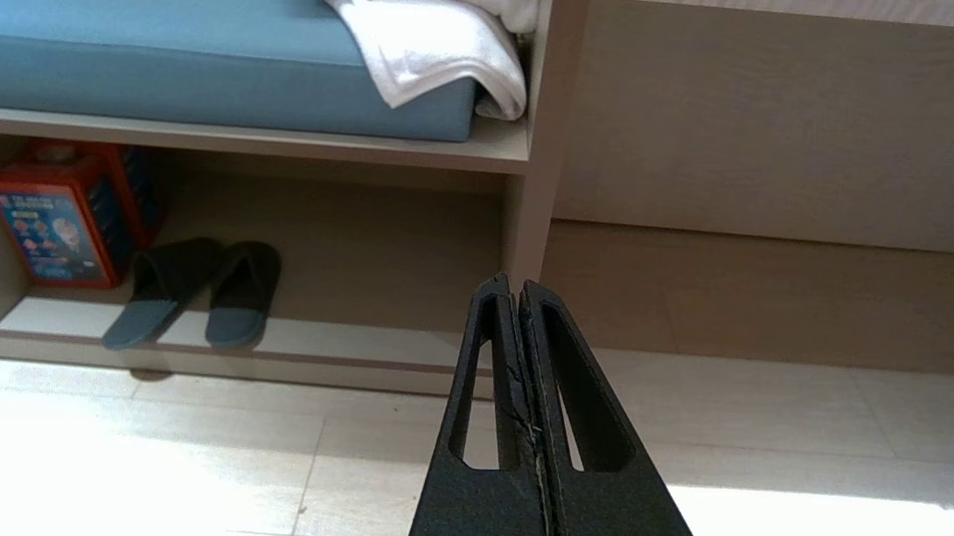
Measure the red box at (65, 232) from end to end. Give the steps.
Physical size ≈ 19.7 cm
Endpoints: (41, 162), (83, 285)
Size in pixels = √((83 - 41)² + (285 - 162)²) = 130 px
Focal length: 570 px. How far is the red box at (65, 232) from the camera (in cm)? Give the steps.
Distance = focal length · physical size / size in pixels = 570 · 19.7 / 130 = 86.4 cm
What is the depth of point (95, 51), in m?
0.598
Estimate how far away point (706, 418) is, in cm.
91.4
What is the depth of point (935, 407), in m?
0.956
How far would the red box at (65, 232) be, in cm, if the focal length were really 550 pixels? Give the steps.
Distance = focal length · physical size / size in pixels = 550 · 19.7 / 130 = 83.3 cm
